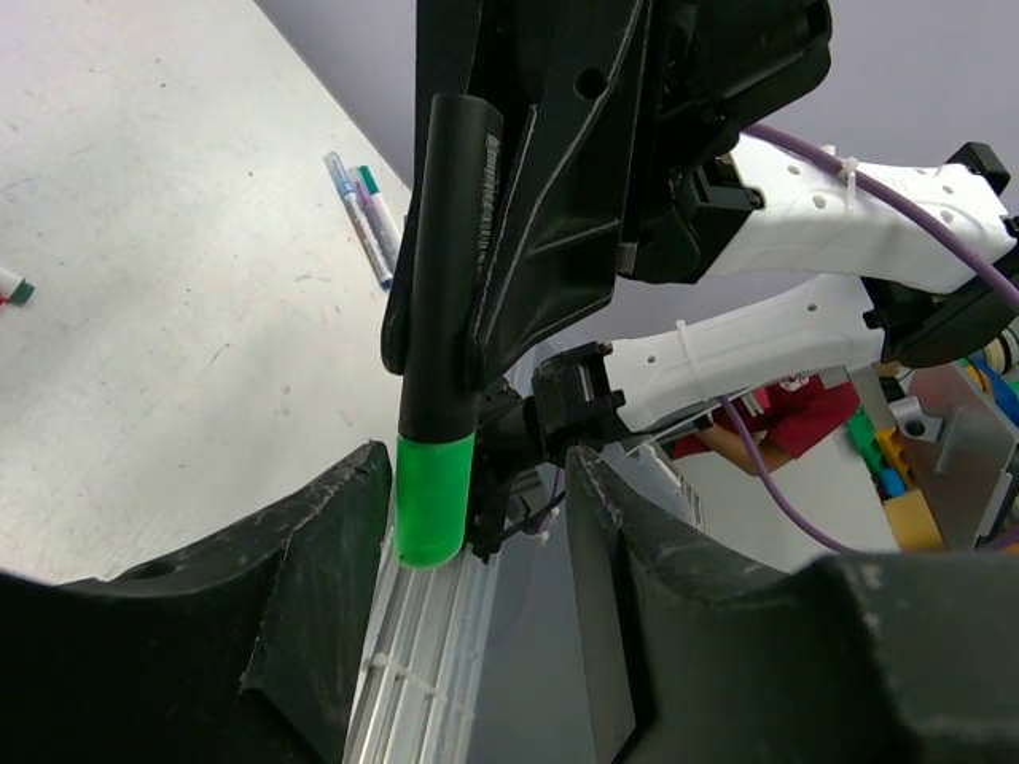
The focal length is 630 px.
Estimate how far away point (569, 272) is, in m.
0.189
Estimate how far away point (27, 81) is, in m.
0.355
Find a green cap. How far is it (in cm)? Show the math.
Pixel: (433, 470)
Edge pixels: (432, 566), (435, 445)
Span in pixels = sqrt((435 - 432)^2 + (566 - 445)^2) = 121 px
True span ≈ 2.9 cm
Distance = focal length * true span / span in pixels = 630 * 2.9 / 121 = 15.1 cm
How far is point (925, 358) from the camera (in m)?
0.430
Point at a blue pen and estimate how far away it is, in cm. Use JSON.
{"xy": [338, 174], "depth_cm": 56.7}
